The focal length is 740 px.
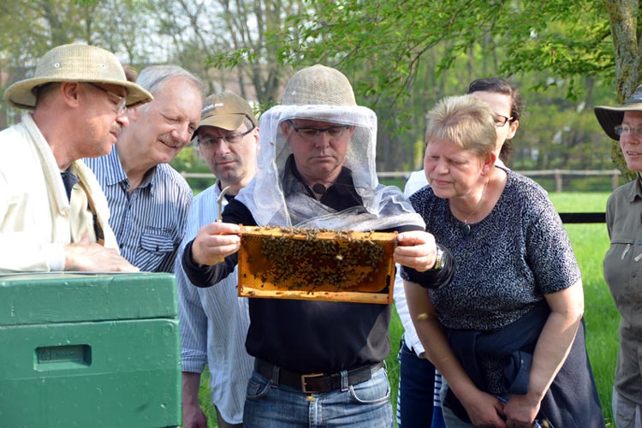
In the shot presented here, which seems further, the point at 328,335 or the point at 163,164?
the point at 163,164

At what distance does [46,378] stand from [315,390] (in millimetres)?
929

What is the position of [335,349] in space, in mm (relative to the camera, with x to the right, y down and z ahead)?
(48, 465, 2520)

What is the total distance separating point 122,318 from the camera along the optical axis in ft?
6.70

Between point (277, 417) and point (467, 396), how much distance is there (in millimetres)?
762

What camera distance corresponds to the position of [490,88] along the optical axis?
362 centimetres

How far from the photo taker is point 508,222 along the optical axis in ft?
9.02

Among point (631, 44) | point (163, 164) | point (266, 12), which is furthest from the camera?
point (266, 12)

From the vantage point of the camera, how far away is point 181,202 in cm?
368

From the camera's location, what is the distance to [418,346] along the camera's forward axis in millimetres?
3275

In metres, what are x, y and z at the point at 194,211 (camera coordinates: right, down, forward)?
(-0.60, -0.01, 3.47)

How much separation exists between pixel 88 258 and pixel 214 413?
3.25 metres

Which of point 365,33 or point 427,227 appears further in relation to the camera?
point 365,33

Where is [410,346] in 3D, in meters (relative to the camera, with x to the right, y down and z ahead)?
(0.41, 0.60, 3.36)

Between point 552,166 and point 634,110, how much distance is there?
42033mm

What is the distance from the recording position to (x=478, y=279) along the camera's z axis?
2744 mm

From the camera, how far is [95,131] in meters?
2.71

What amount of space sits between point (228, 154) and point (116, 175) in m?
0.53

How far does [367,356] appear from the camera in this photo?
258 centimetres

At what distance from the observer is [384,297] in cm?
247

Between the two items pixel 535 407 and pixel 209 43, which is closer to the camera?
pixel 535 407

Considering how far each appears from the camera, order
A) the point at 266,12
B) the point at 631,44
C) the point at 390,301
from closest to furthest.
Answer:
the point at 390,301, the point at 631,44, the point at 266,12

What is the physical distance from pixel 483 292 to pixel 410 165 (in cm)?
4140
